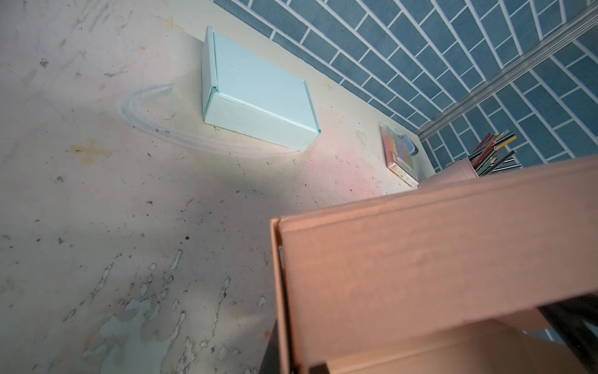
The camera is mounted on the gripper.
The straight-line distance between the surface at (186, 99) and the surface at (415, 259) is 27.6 centimeters.
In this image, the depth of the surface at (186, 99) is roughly 24.5 centimeters.
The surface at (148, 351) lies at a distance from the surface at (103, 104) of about 19.9 centimeters.
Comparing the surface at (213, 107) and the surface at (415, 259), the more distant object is the surface at (213, 107).
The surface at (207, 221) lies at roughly 20.1 centimeters from the camera.
